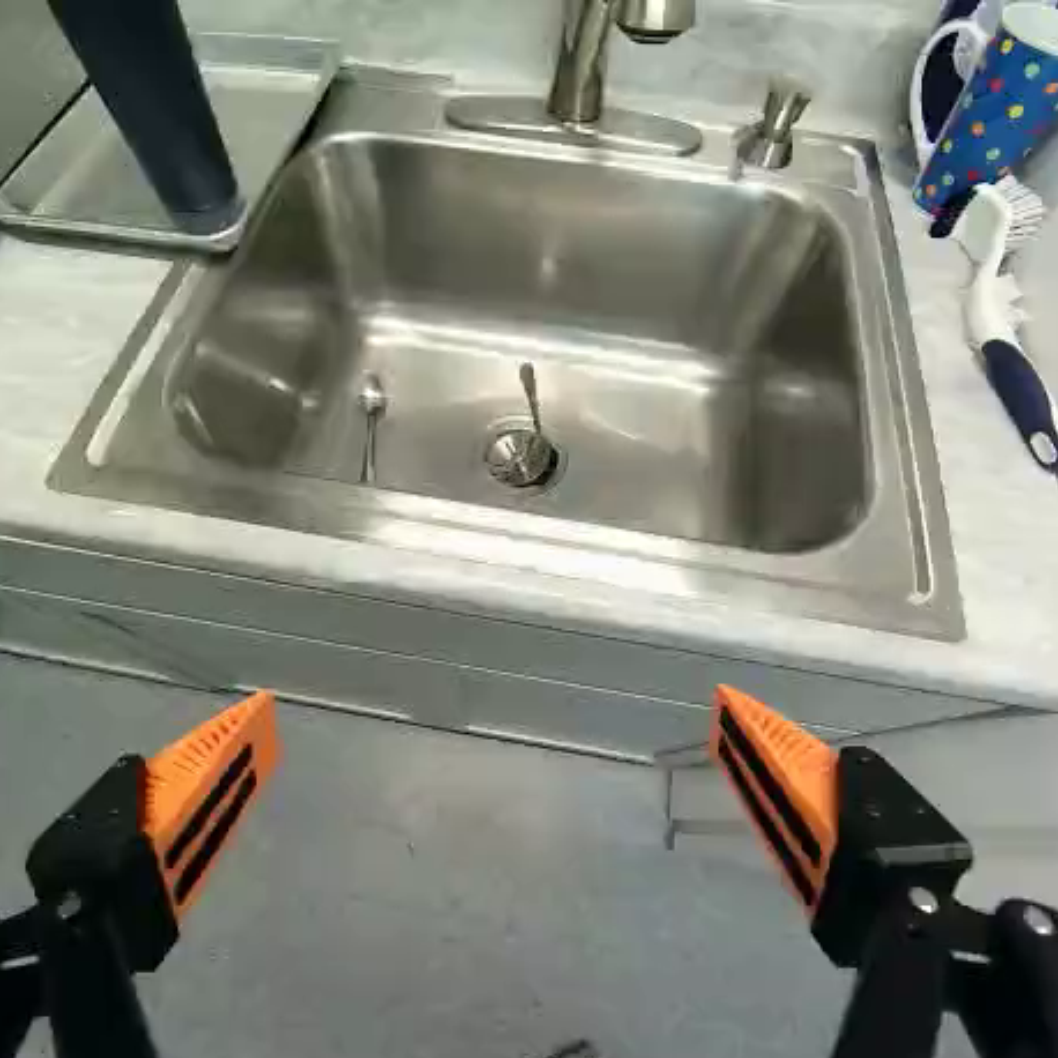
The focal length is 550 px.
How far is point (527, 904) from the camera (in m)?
1.073
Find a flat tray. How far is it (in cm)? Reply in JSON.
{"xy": [276, 114], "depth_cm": 56.4}
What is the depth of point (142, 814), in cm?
11.9
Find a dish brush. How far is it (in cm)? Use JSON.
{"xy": [1006, 326], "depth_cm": 44.0}
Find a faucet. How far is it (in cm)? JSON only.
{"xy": [580, 65], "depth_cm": 49.1}
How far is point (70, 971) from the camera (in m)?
0.093
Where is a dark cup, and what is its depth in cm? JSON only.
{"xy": [148, 105], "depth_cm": 41.9}
